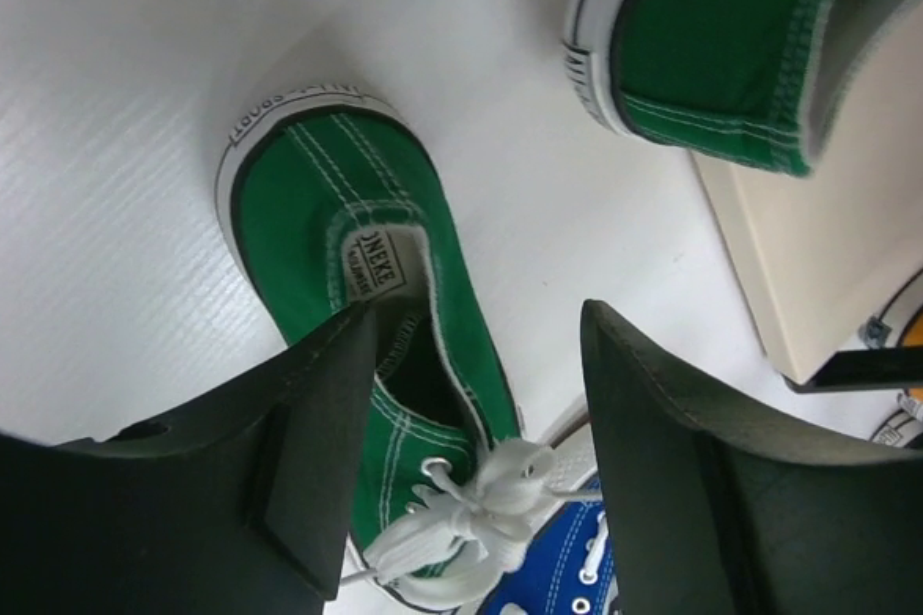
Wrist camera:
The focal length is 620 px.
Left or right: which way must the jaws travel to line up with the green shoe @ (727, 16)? It's right for the green shoe @ (727, 16).
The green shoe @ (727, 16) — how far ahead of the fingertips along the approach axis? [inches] Approximately 2.2 inches.
